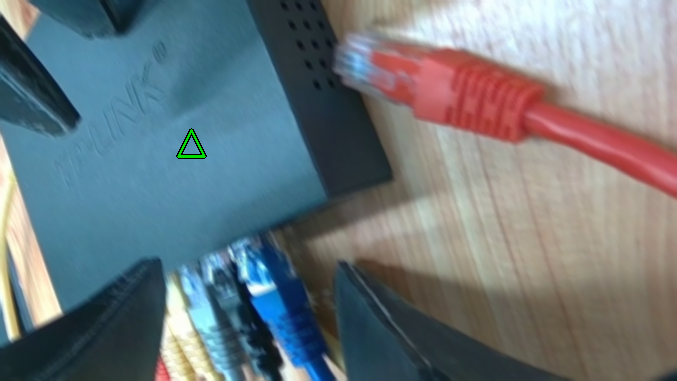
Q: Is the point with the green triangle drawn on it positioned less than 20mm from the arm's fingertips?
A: No
